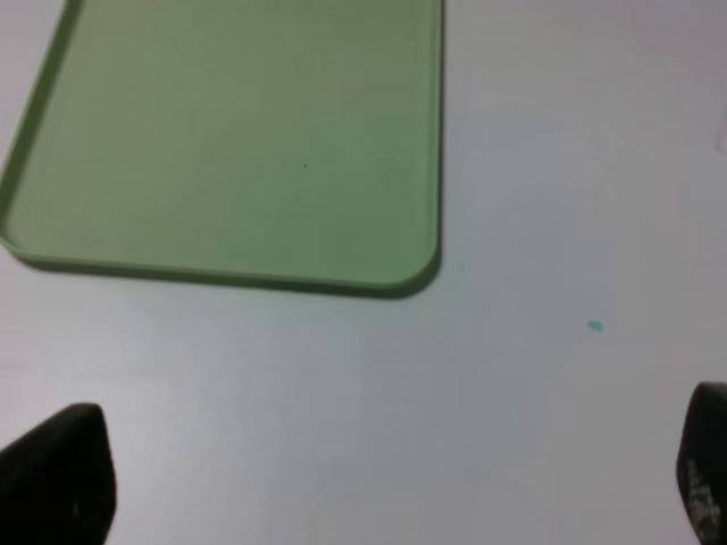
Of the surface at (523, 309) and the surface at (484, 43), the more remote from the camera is the surface at (484, 43).
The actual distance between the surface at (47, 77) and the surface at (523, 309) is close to 13 inches.
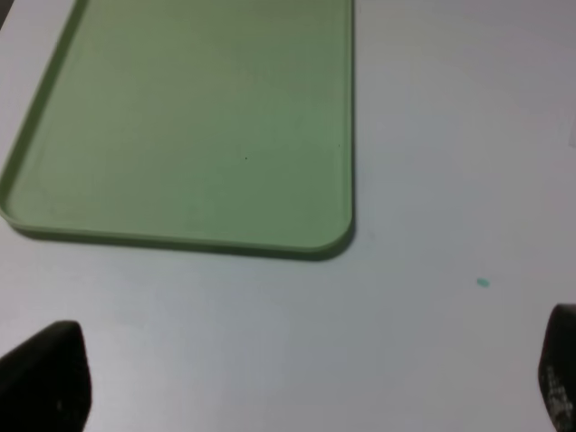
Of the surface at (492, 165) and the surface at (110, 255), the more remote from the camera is the surface at (492, 165).
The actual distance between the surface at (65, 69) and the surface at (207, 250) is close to 9 inches.
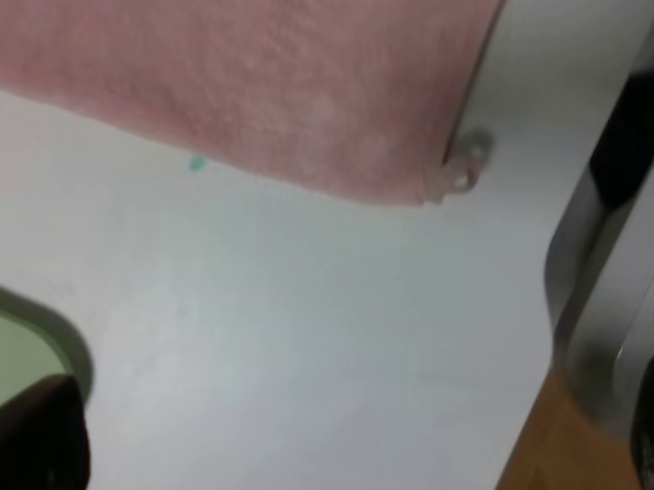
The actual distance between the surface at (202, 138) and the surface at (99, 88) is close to 2 inches.
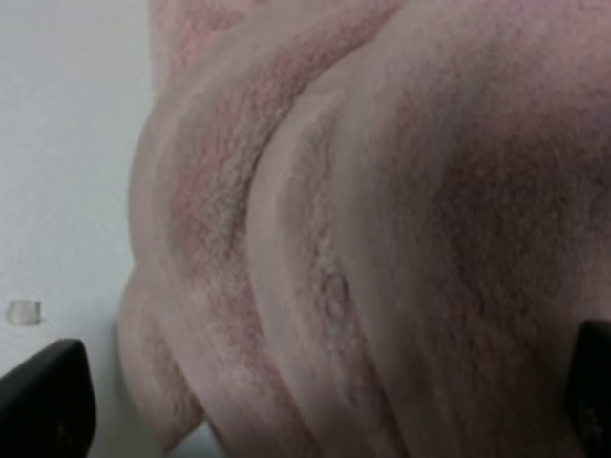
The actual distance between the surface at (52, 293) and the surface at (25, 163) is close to 1 inch.
